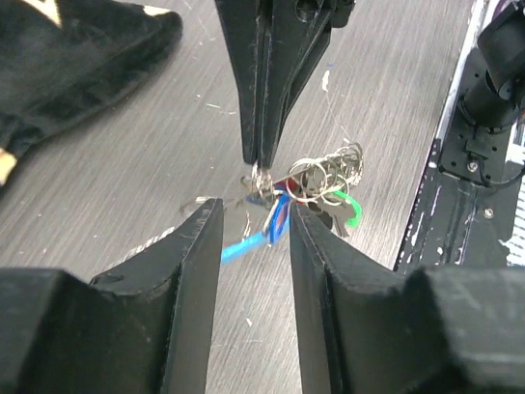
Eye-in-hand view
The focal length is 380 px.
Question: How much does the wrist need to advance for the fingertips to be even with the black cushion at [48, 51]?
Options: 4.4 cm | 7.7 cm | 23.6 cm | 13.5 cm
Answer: 23.6 cm

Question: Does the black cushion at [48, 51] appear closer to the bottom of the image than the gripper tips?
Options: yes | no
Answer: no

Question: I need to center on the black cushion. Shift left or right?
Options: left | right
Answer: left

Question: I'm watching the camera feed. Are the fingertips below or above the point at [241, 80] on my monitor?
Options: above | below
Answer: below

